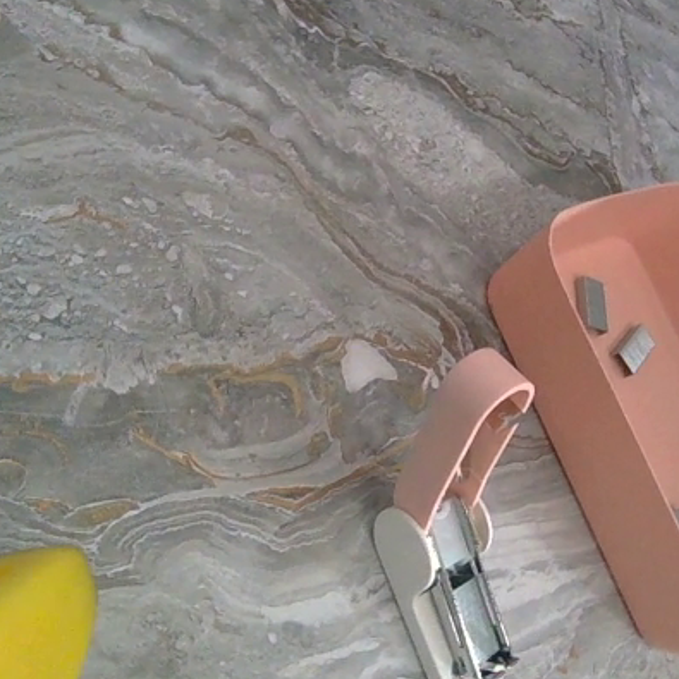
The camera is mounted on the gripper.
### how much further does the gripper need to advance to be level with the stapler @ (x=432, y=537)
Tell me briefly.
About 8.2 cm.

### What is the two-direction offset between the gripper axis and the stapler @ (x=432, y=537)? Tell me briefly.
Go 0.3 cm right and 6.6 cm down.

